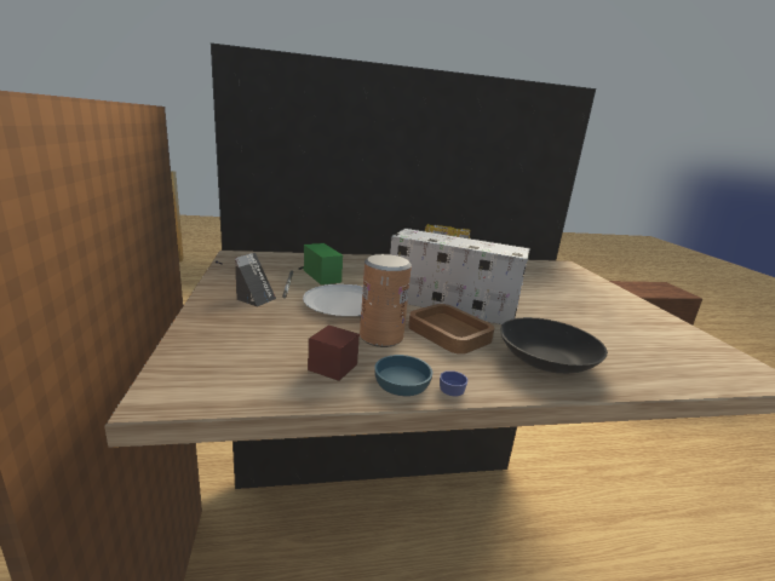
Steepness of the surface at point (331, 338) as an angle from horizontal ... 2 deg
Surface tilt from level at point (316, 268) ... 90 deg
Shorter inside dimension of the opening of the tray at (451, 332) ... 0.076 m
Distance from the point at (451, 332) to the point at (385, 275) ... 0.160 m
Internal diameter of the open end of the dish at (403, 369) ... 0.067 m
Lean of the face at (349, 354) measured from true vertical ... 0 deg
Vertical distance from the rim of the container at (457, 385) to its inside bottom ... 0.012 m
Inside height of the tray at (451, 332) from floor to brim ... 0.014 m
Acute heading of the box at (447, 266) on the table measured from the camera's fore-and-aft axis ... 72 deg
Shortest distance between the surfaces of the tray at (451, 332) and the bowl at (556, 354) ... 0.015 m
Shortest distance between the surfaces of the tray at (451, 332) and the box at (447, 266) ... 0.016 m
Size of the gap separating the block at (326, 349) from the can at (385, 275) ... 0.055 m
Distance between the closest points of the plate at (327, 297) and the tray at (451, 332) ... 0.055 m
